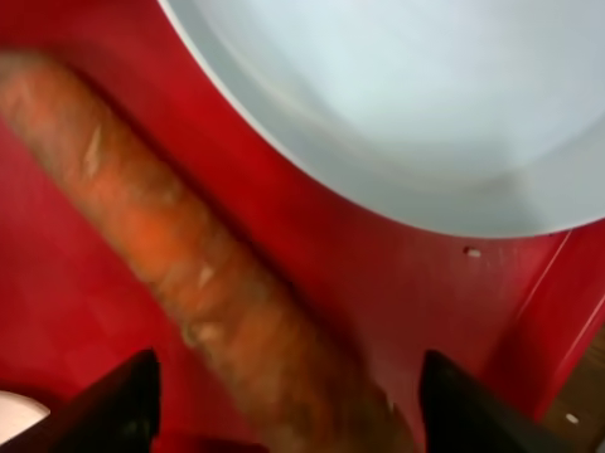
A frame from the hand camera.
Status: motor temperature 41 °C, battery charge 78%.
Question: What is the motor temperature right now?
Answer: 41 °C

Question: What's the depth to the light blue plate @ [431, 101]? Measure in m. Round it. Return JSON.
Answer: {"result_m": 0.11}

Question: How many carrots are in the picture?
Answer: One

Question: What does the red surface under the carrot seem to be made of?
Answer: Smooth, shiny plastic

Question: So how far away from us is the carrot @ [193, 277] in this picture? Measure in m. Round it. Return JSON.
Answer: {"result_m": 0.09}

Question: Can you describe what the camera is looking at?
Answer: A long orange carrot lies diagonally on a shiny red surface, next to a pale, round-edged dish at the upper right. Two blurry dark gripper tips show at the bottom, and part of a small whitish object is at the lower left. A bit of brown surface is visible past the red edge at the lower right.

